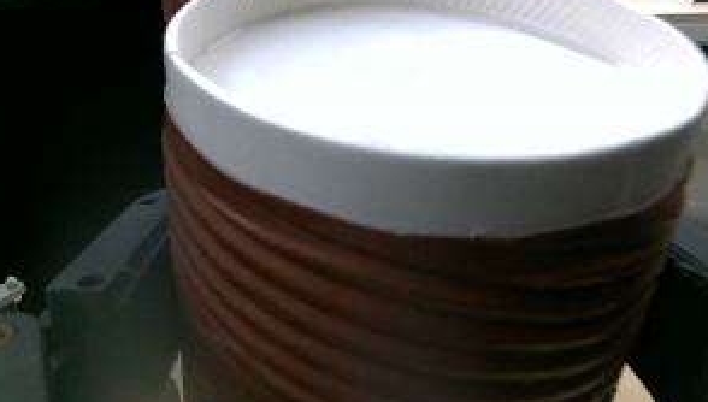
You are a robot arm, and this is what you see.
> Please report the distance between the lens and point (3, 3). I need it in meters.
1.068 meters
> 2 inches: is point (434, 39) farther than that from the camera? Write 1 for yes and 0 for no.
1
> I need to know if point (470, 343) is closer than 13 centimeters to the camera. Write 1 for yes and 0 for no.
1
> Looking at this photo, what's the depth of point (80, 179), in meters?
1.265 meters
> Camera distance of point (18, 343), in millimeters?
62 millimeters
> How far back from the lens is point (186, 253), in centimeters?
6.6 centimeters
